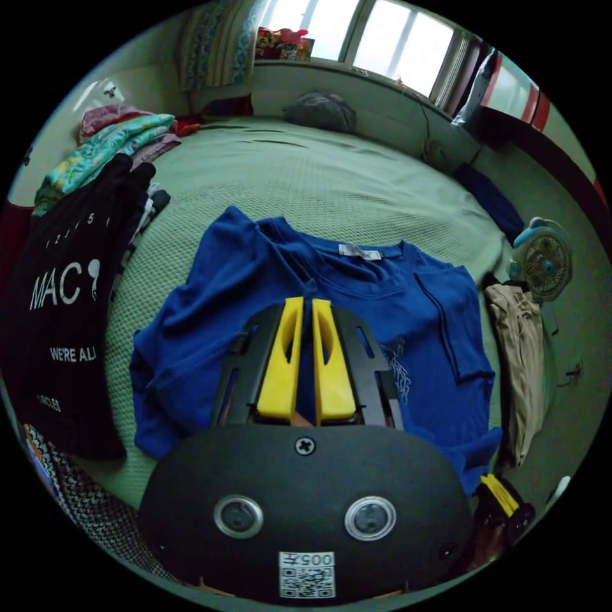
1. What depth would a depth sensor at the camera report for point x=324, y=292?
It's roughly 9.6 inches from the lens.
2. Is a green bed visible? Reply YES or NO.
YES
